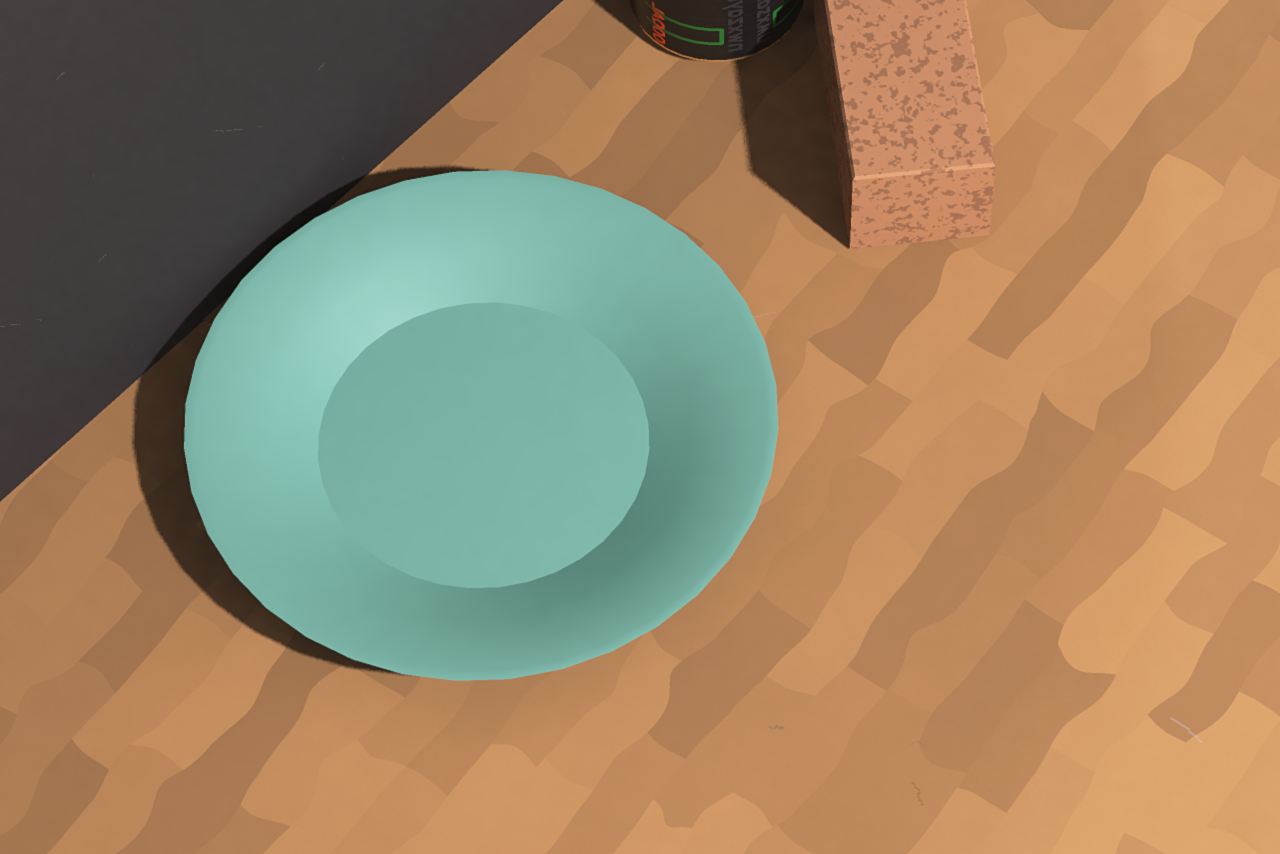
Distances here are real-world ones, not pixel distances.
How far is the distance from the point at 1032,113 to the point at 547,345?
0.16 metres

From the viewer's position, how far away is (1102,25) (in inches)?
50.58

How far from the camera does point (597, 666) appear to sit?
1177mm

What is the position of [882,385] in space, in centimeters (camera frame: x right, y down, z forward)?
(6.9, -1.2, 122.2)

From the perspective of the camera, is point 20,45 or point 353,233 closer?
point 20,45

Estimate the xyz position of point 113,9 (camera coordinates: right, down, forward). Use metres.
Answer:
(-0.135, -0.107, 1.098)

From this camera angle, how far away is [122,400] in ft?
4.02

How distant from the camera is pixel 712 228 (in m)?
1.25

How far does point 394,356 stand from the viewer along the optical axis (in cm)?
122.5

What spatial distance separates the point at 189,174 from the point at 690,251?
0.15 metres

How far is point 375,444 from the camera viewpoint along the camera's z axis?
47.66 inches

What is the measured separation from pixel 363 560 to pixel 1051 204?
230mm

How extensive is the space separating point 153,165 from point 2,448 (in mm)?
94

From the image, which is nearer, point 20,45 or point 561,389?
point 20,45

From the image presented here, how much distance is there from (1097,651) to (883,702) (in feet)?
0.20

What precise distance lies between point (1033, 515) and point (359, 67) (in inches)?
9.01

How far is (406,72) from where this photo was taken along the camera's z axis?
1.24 metres

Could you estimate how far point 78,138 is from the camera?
1123mm

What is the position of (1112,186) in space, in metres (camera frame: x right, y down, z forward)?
(0.138, -0.070, 1.255)

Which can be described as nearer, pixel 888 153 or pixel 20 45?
pixel 20 45

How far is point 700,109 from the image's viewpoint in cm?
127.2
